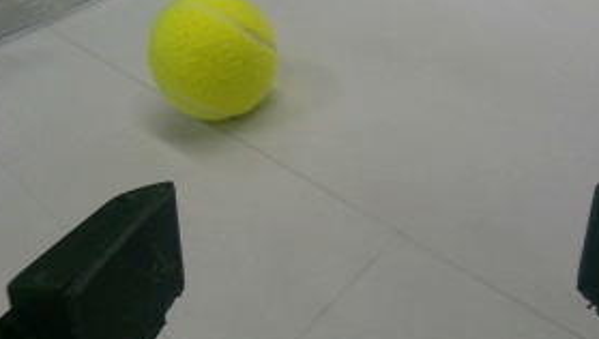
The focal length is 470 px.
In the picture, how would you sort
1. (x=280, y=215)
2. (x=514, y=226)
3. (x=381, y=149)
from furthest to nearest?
1. (x=381, y=149)
2. (x=280, y=215)
3. (x=514, y=226)

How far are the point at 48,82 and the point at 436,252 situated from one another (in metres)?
0.283

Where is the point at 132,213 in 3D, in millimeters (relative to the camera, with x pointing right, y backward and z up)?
(-28, -82, -8)

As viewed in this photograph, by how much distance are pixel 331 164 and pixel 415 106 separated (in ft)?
0.205

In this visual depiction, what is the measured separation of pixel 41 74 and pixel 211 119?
162 mm

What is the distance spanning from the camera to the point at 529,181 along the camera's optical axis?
204 millimetres

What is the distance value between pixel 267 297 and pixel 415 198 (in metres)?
0.078

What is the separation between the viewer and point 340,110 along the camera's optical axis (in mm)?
261

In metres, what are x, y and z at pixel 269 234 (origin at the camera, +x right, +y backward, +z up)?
(-0.013, -0.205, -0.029)

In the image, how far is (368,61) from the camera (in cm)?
29.3

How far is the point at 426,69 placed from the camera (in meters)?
0.278

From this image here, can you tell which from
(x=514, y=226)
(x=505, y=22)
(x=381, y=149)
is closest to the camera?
(x=514, y=226)

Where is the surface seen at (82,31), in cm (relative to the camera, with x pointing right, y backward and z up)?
(-16.8, -38.0, 10.8)

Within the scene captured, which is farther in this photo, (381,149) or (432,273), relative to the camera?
(381,149)

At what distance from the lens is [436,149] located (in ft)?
0.749

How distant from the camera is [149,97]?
299mm

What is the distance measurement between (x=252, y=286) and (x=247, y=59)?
111 millimetres

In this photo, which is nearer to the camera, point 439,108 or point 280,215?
point 280,215

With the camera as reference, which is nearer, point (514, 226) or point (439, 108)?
point (514, 226)

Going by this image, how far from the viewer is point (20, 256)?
21.8cm

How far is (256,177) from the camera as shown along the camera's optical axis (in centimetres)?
23.3

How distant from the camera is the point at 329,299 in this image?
178 millimetres
